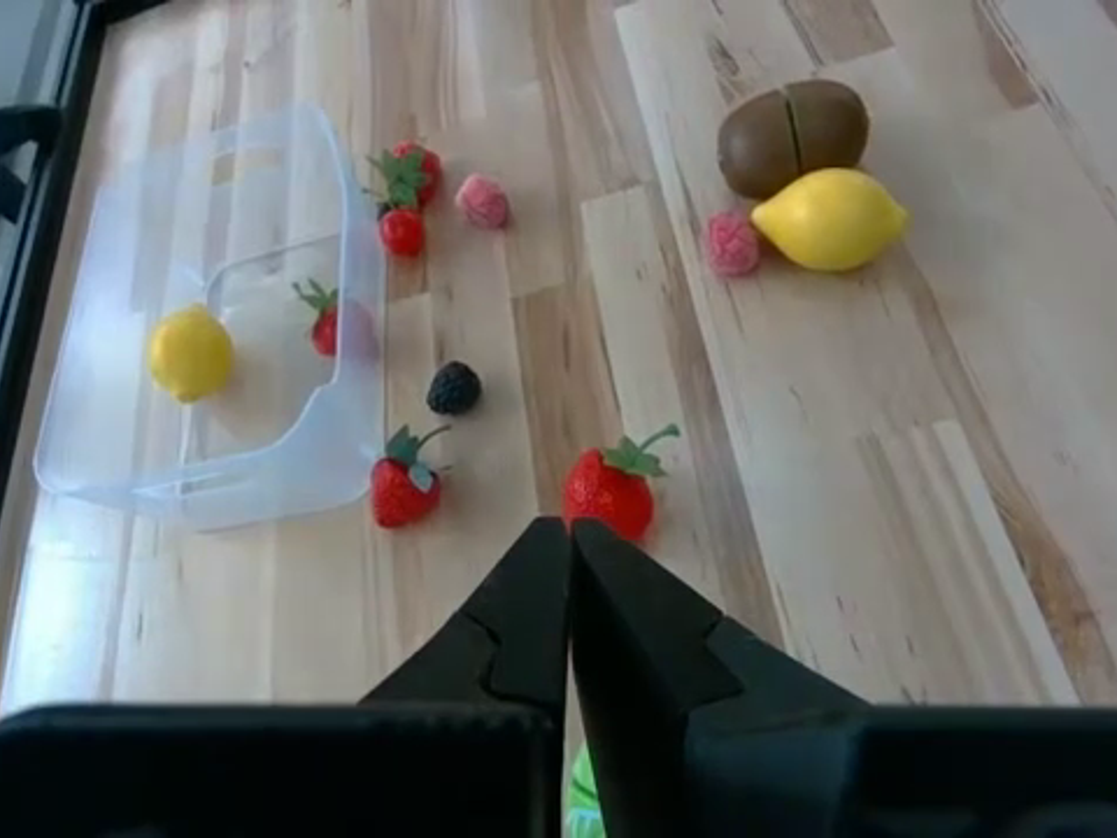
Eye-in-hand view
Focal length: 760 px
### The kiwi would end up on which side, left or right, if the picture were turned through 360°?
right

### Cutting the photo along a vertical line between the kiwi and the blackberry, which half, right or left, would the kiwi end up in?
right

